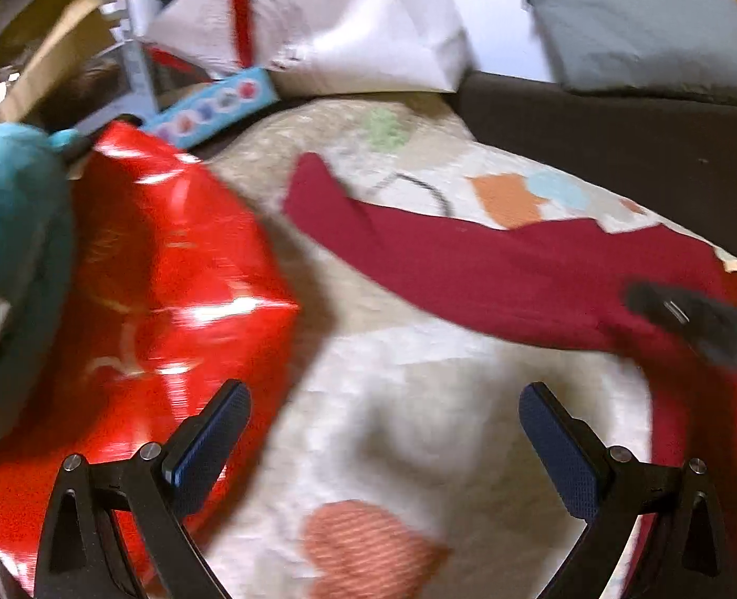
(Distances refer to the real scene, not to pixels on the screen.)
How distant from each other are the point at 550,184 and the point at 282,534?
44.2 centimetres

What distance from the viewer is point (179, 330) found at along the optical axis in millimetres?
199

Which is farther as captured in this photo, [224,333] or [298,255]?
[298,255]

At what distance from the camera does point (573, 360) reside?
21.3 centimetres

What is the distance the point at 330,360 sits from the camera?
23.3 cm

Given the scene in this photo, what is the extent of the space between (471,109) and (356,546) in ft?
1.778

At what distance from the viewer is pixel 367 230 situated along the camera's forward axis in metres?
0.284

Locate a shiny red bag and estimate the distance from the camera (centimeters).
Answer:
(152,296), 20.4 centimeters

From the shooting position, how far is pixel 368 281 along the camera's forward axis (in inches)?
10.77

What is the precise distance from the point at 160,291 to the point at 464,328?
0.760 ft

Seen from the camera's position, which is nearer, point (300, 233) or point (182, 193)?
point (182, 193)

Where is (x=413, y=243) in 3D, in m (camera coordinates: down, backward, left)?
(-0.051, -0.287, -0.040)

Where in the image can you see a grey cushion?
(640, 27)

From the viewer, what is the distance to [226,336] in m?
0.191

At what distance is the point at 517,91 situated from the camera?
368 millimetres

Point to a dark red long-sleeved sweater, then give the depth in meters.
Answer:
(494, 264), 0.257 meters

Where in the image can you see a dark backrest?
(624,153)

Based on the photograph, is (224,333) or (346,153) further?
(346,153)

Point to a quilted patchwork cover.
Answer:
(388,458)

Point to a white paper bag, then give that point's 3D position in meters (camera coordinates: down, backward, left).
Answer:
(335,32), at (-0.335, -0.305, 0.046)

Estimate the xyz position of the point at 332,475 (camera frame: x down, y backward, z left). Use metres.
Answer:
(0.110, -0.182, 0.024)

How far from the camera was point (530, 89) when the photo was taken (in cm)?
35.9

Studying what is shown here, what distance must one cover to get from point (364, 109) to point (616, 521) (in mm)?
487
